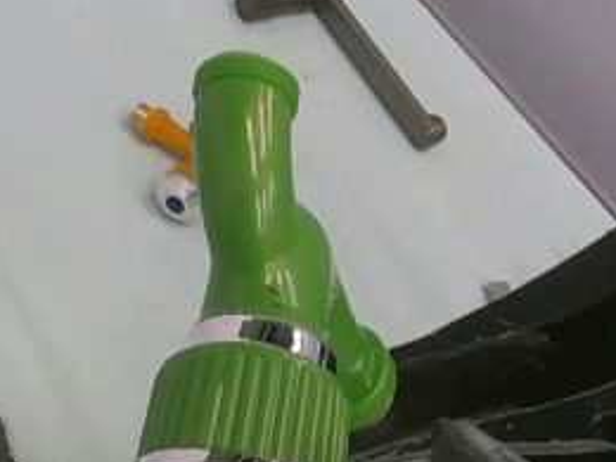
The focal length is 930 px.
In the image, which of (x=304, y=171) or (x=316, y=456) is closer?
(x=316, y=456)

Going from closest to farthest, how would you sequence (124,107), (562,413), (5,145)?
(562,413) < (5,145) < (124,107)

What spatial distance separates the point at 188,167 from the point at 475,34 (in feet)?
1.391

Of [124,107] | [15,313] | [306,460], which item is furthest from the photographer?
[124,107]

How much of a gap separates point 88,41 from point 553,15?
1.417 feet

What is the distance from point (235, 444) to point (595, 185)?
0.795 m

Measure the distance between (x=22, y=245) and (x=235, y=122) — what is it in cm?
48.1

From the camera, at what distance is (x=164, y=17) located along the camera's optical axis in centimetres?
79.6

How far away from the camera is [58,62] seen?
2.386 ft

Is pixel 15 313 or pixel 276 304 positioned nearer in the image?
pixel 276 304

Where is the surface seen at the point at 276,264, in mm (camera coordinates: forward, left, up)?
(177, 6, -7)

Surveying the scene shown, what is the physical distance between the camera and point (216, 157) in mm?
175

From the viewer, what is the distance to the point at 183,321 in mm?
626

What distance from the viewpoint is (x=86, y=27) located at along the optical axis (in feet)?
2.491

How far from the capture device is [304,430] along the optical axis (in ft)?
0.535

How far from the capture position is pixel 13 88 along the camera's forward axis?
2.289ft

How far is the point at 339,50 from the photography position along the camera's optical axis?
2.763 feet

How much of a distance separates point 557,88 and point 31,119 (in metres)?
0.505

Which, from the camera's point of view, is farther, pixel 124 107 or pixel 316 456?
pixel 124 107

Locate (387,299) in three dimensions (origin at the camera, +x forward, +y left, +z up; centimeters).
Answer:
(69.2, -5.8, -5.2)

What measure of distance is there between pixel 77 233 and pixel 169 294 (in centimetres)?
7.8

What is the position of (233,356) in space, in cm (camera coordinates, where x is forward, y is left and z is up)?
(16.6, 1.4, -2.3)

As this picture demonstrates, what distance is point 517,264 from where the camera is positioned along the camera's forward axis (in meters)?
0.757
